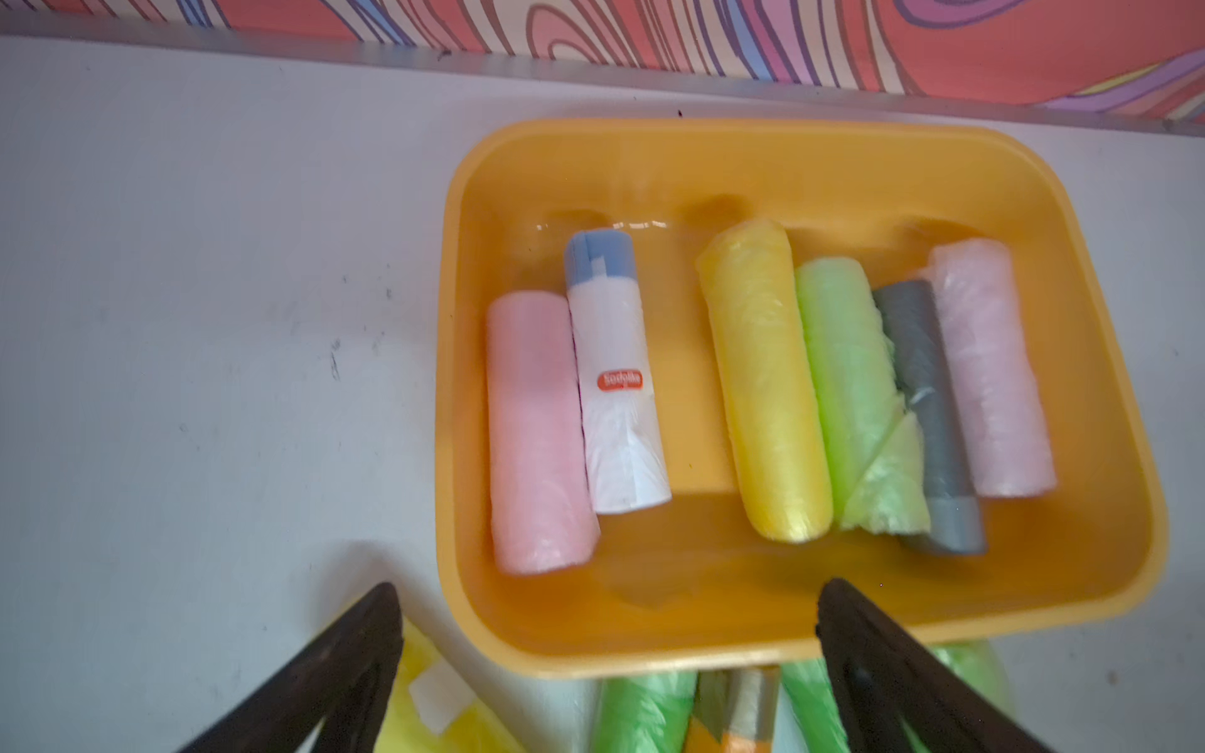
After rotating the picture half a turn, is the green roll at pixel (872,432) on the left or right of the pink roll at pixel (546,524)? left
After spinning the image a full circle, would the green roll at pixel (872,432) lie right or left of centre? right
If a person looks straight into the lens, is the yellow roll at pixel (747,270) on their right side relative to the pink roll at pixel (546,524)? no
